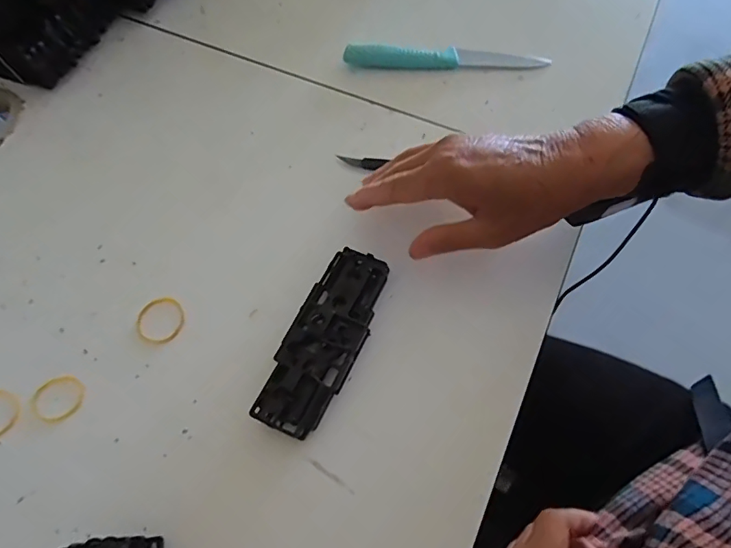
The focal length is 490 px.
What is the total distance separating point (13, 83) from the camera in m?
0.471

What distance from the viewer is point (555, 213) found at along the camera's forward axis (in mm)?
288

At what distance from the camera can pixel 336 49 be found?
46.3cm

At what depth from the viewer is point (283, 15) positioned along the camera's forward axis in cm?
49.2

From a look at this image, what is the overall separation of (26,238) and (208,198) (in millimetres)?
130

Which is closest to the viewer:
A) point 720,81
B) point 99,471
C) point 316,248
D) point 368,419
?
point 720,81

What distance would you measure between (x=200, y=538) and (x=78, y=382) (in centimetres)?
12.8

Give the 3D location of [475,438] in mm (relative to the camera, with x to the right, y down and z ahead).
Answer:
(91, 135, 399)

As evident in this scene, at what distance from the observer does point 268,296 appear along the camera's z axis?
409 millimetres

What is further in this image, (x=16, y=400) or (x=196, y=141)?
(x=196, y=141)

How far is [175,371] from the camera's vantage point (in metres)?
0.339

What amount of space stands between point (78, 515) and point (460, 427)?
261 mm

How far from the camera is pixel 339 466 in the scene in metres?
0.367

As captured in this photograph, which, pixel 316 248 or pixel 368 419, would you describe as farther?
pixel 316 248

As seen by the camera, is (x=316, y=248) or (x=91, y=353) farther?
(x=316, y=248)

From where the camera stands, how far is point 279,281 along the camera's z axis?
416 millimetres

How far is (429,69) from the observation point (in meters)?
0.439

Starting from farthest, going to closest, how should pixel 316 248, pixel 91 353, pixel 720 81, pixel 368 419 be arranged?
1. pixel 316 248
2. pixel 368 419
3. pixel 91 353
4. pixel 720 81

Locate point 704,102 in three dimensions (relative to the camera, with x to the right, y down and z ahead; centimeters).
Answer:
(18.8, -9.5, 25.4)

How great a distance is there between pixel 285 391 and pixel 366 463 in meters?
0.112

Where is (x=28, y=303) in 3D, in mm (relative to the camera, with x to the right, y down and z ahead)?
(-231, 21, 372)

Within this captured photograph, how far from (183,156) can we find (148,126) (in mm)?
46

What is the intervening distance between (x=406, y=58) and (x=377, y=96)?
0.044 m
